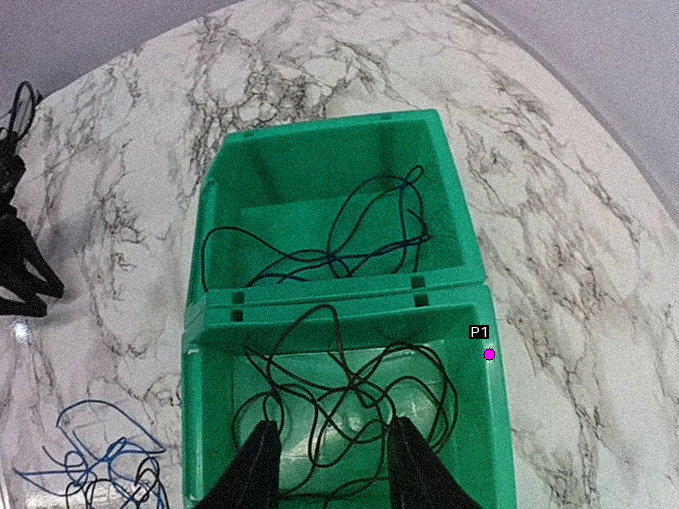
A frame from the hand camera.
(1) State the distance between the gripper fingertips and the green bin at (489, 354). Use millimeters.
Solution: Around 92 millimeters
